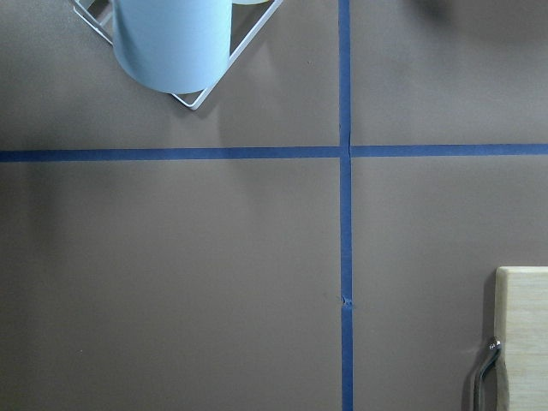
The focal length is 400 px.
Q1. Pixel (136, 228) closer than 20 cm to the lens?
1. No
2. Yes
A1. 1.

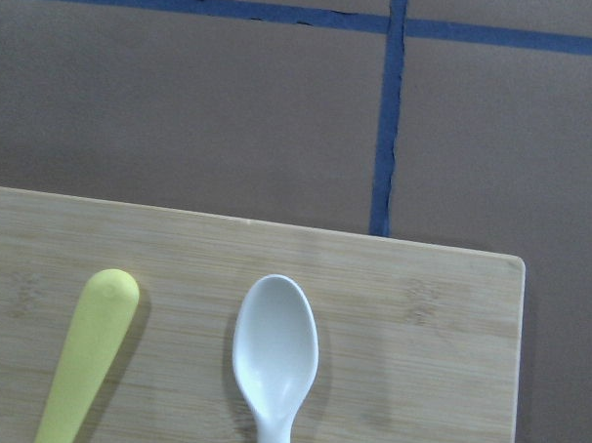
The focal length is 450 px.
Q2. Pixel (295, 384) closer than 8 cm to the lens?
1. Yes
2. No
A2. 2.

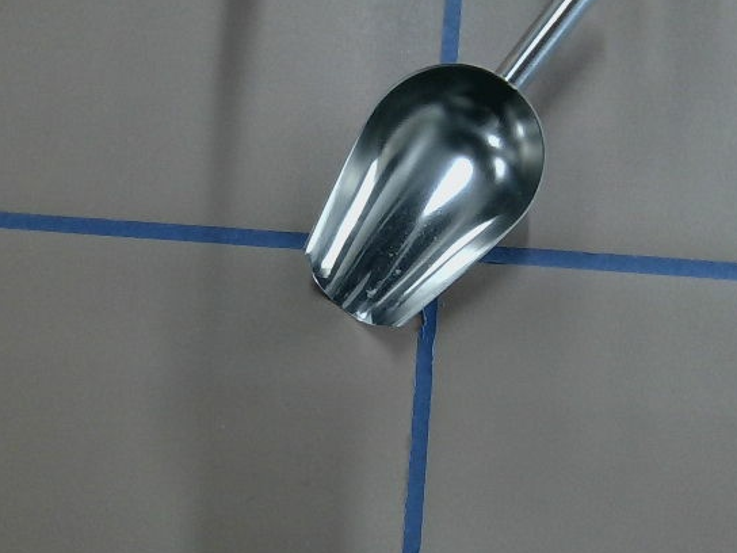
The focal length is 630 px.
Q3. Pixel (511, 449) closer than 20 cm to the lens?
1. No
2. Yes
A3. 1.

